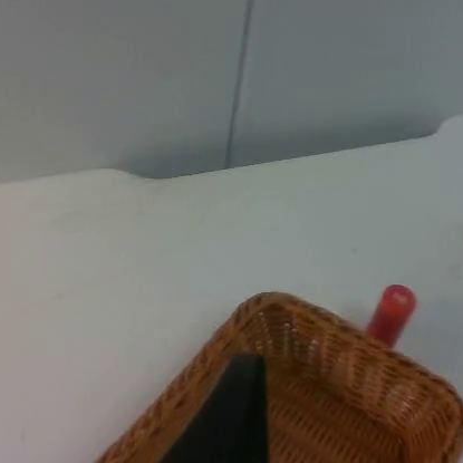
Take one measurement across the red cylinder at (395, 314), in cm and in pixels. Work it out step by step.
Actual size ≈ 2.9 cm
Endpoints: (377, 305), (407, 321)
Size in the image = √((407 − 377)² + (321 − 305)²) = 34 px
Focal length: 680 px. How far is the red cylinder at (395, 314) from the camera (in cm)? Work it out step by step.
Depth = focal length × actual size ÷ size in the image = 680 × 2.9 ÷ 34 = 58.0 cm
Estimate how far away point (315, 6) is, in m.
0.686
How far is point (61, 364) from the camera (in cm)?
55.8
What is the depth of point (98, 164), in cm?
73.3
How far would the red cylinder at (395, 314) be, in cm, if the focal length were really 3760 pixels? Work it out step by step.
Depth = focal length × actual size ÷ size in the image = 3760 × 2.9 ÷ 34 = 320.7 cm
